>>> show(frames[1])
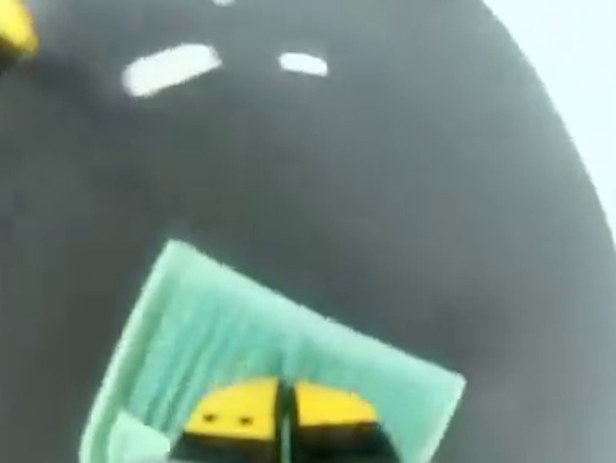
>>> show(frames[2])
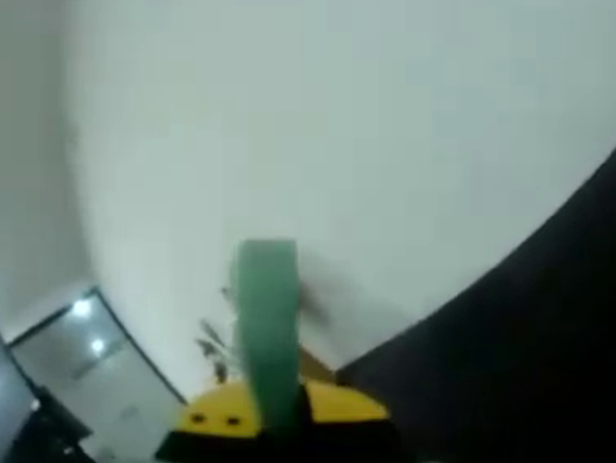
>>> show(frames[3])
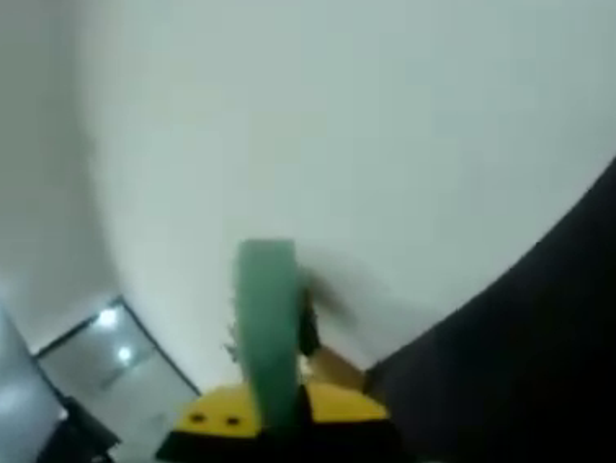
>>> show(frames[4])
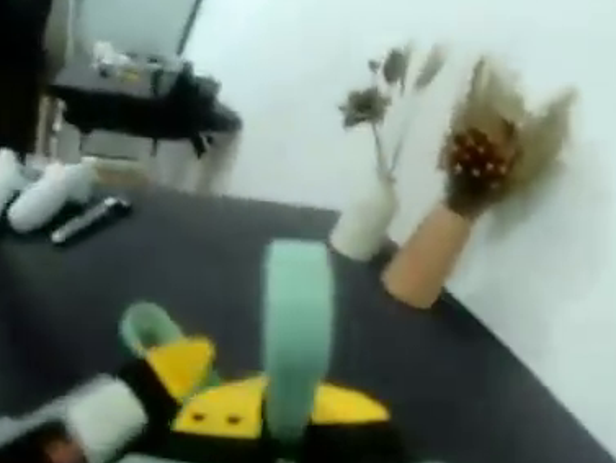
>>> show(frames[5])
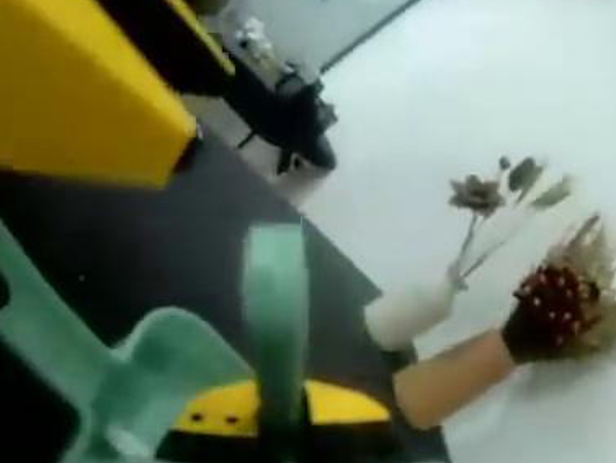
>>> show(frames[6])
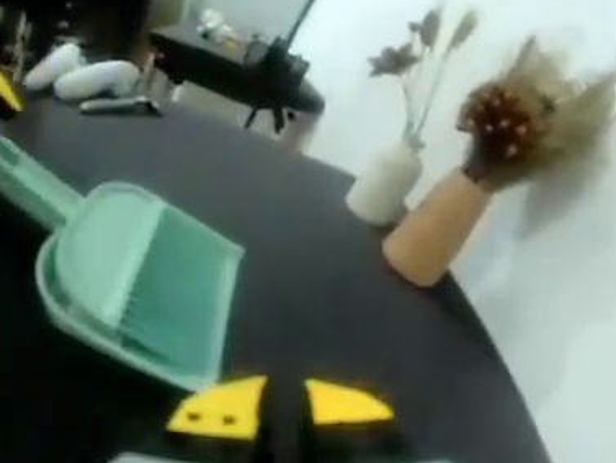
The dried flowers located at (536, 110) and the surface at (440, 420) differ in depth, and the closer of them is the surface at (440, 420).
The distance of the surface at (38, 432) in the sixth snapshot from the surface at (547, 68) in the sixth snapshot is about 60.4 cm.
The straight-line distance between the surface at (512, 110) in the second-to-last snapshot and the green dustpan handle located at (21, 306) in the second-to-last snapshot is 96.2 cm.
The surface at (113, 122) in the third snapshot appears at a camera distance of 111.2 cm.
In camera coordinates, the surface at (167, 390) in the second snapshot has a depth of 235.4 cm.
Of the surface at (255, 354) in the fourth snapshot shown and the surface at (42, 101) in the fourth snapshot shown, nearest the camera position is the surface at (255, 354) in the fourth snapshot shown.
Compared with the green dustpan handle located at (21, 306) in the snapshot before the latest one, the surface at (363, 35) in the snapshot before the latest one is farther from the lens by 191.7 cm.
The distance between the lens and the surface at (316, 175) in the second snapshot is 62.0 cm.
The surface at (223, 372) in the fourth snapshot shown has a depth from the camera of 24.4 cm.
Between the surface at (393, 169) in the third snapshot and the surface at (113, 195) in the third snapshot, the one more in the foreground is the surface at (393, 169) in the third snapshot.
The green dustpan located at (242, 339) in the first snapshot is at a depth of 11.1 cm.
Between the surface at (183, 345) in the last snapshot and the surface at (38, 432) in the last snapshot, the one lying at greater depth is the surface at (183, 345) in the last snapshot.
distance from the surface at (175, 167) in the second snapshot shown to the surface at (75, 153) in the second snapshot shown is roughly 103.3 cm
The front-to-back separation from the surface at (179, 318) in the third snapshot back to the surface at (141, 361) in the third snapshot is 71.0 cm.
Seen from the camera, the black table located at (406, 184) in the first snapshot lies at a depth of 20.9 cm.
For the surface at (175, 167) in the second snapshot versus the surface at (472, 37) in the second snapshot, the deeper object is the surface at (175, 167) in the second snapshot.
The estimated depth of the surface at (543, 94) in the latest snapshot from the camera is 33.1 cm.
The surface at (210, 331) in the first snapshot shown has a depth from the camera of 11.0 cm.
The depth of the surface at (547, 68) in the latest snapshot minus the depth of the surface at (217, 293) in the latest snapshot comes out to 10.8 cm.
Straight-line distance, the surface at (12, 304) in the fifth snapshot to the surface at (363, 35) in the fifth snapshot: 238.3 cm.
